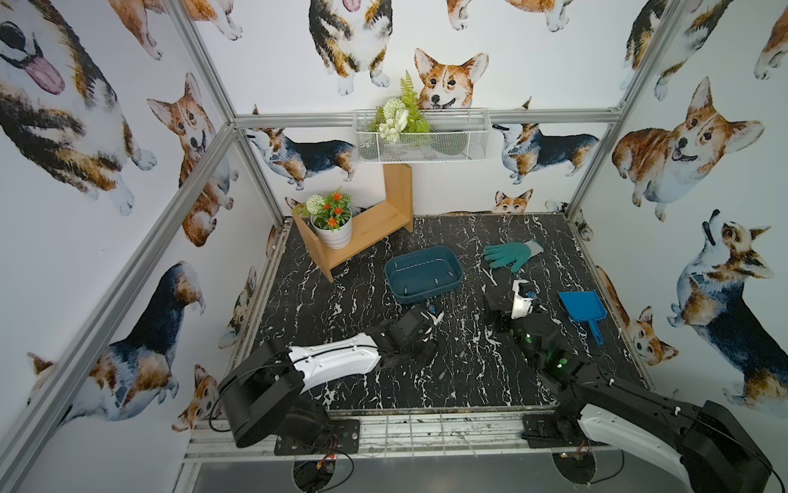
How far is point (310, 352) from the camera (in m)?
0.50
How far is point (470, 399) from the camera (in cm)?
81.0
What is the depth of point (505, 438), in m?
0.75
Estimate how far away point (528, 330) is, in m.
0.63
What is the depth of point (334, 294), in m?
1.02
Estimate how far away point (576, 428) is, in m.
0.65
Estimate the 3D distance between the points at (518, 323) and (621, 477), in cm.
42.1
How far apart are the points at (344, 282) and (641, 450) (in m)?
0.85
